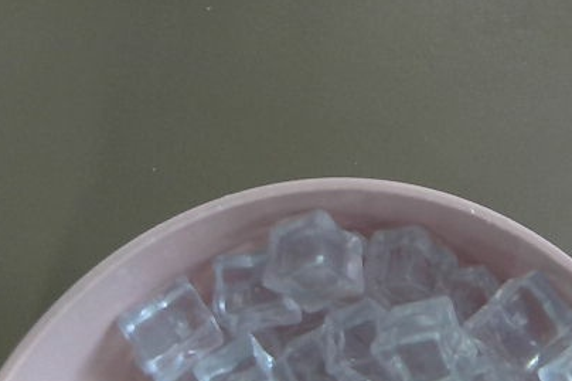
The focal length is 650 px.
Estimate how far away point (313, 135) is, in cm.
28.7
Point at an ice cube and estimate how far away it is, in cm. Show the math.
Location: (313, 257)
Opposite edges: (268, 260), (361, 260)
Size in pixels = 361 - 268 = 93 px
Real size ≈ 2.9 cm
Distance = focal length · real size / size in pixels = 650 · 2.9 / 93 = 20.3 cm
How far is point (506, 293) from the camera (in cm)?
19.9
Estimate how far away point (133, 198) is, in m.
0.279
